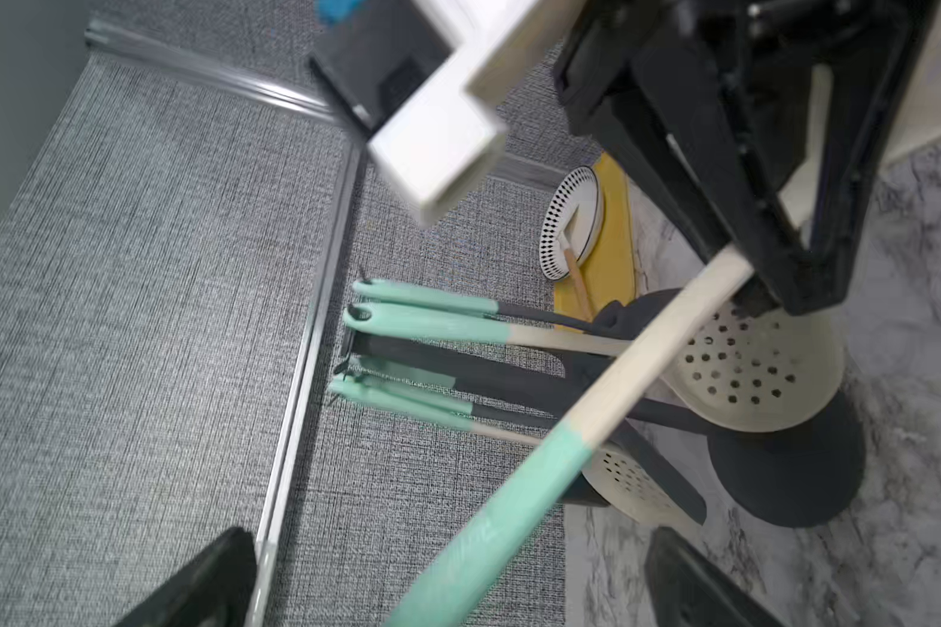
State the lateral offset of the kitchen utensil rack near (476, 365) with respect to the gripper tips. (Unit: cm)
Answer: 2.7 centimeters right
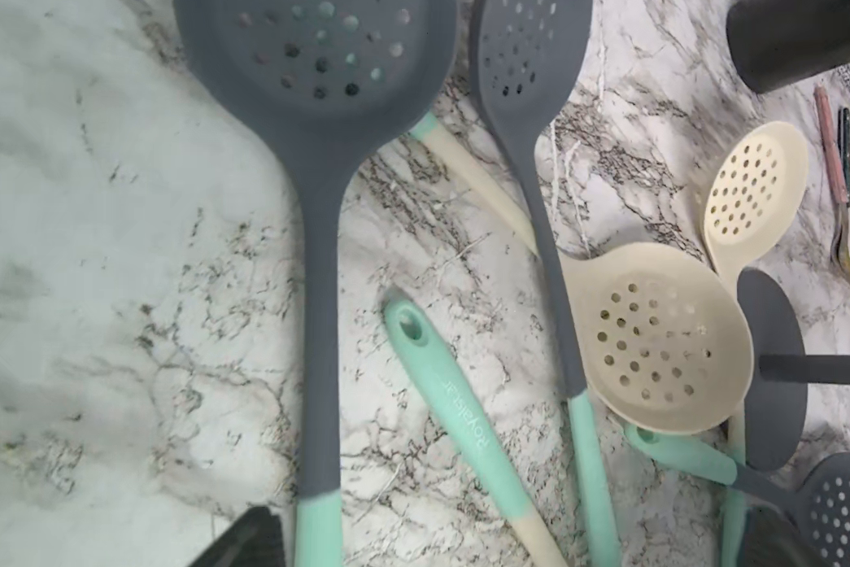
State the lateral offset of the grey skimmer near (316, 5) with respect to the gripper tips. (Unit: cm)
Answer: 7.1 centimeters left
